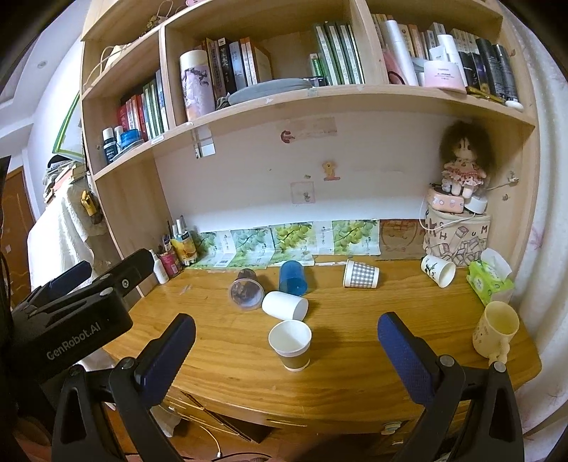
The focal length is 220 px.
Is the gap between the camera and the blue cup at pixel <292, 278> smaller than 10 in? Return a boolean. False
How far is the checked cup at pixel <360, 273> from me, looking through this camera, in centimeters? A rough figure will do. 51 cm.
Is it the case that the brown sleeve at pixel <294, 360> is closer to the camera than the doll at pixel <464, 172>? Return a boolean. True
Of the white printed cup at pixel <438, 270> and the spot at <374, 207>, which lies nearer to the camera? The white printed cup at pixel <438, 270>.
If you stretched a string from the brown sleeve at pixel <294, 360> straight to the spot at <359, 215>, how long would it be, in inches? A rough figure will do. 19 in.
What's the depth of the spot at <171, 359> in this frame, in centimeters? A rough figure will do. 8 cm.
